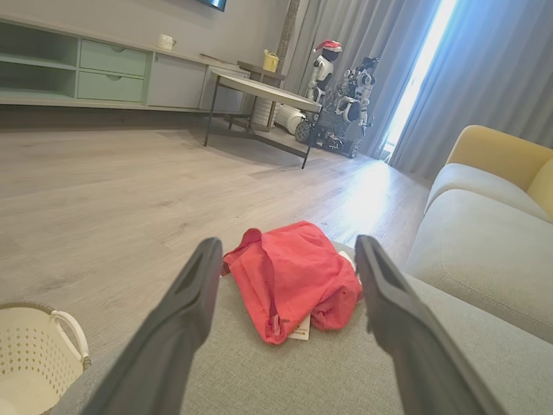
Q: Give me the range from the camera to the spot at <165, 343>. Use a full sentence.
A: The camera is separated from the spot at <165, 343> by 7.1 cm.
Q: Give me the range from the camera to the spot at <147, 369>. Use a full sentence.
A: The camera is separated from the spot at <147, 369> by 6.6 cm.
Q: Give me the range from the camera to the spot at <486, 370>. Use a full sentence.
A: The camera is separated from the spot at <486, 370> by 35.6 cm.
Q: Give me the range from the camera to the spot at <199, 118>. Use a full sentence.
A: The camera is separated from the spot at <199, 118> by 300.2 cm.
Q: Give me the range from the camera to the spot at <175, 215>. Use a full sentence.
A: The camera is separated from the spot at <175, 215> by 128.6 cm.
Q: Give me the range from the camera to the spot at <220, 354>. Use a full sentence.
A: The camera is separated from the spot at <220, 354> by 30.7 cm.
